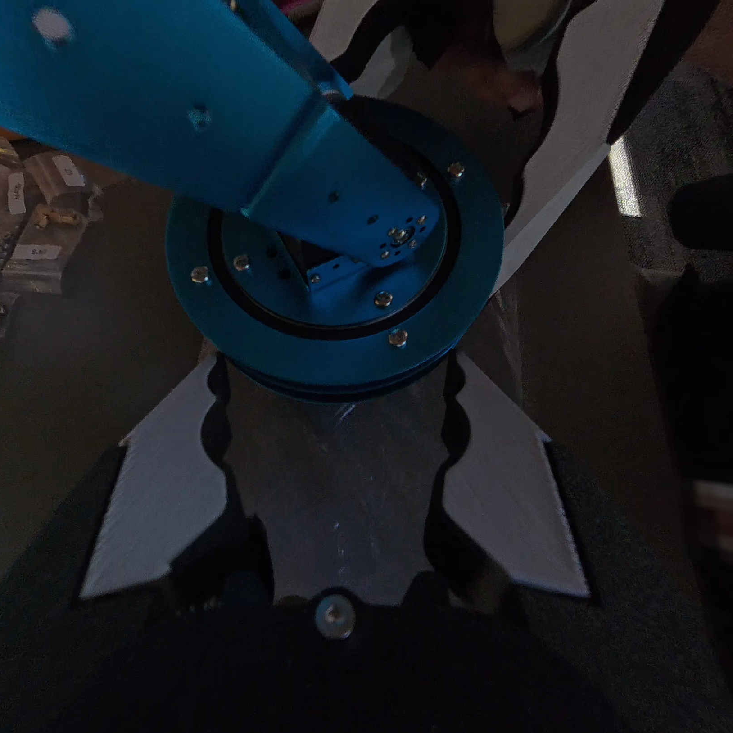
> How far into the scene is the surface at <545, 13>, counting from the camera?
(1) 5.8 inches
(2) 10.6 inches
1
> How far into the scene is the surface at <630, 79>, counting from the camera?
(1) 4.8 inches
(2) 22.6 inches
(3) 10.5 inches
1
> How far into the scene is the surface at <62, 38>, counting from the camera?
(1) 1.8 inches
(2) 1.0 inches
1
> How far into the scene is the surface at <587, 136>, counting from the camera?
(1) 3.5 inches
(2) 5.0 inches
2
> How far into the scene is the surface at <198, 20>, counting from the camera?
(1) 4.3 inches
(2) 2.0 inches
2
> How far into the scene is the surface at <384, 550>, counting from the camera?
(1) 13.5 inches
(2) 6.5 inches
2
> How much distance separates the camera from the surface at <684, 176>?
(1) 183.8 inches
(2) 50.7 inches
(3) 349.7 inches
(4) 96.6 inches
2
